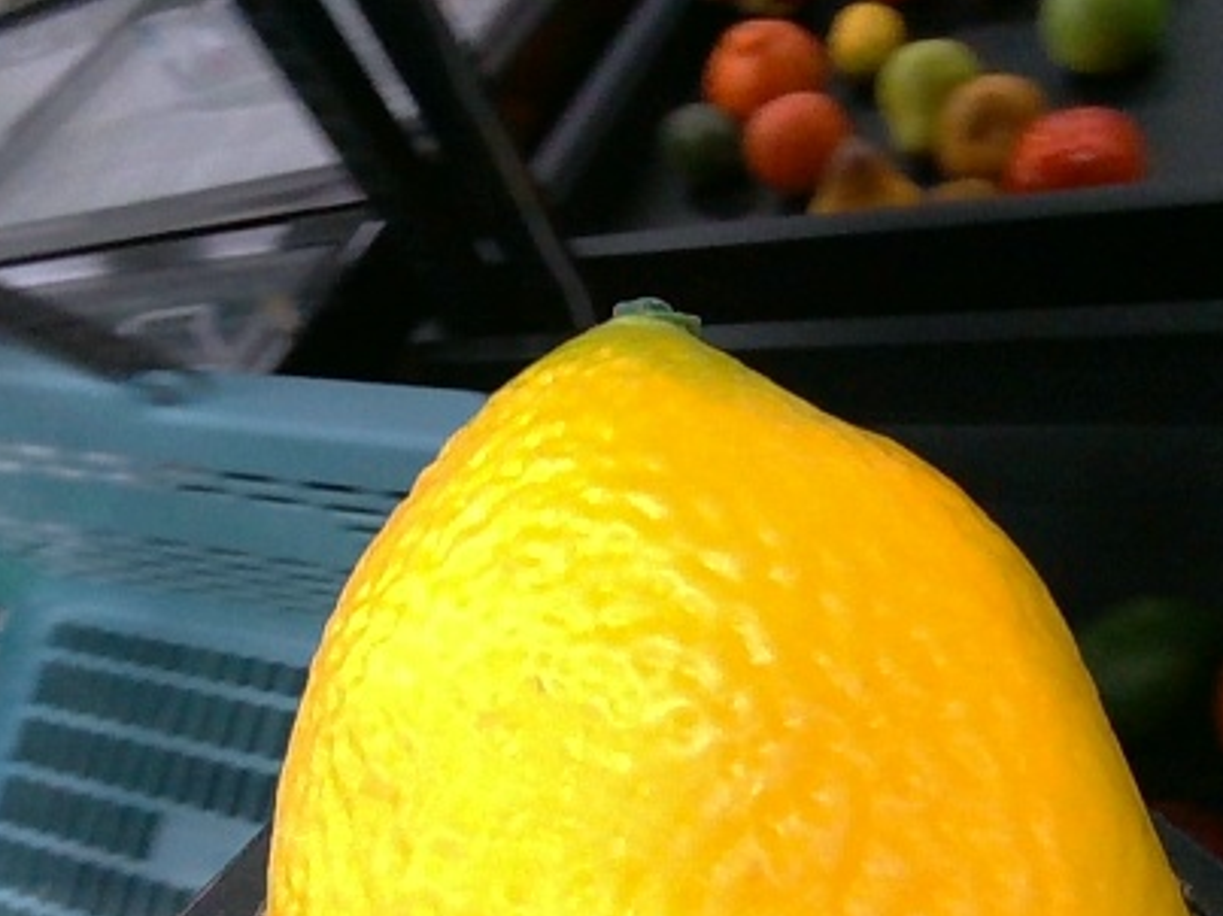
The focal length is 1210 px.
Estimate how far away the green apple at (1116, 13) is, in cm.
81.9
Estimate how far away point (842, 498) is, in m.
0.071
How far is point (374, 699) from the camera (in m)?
0.071
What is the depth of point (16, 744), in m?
0.519
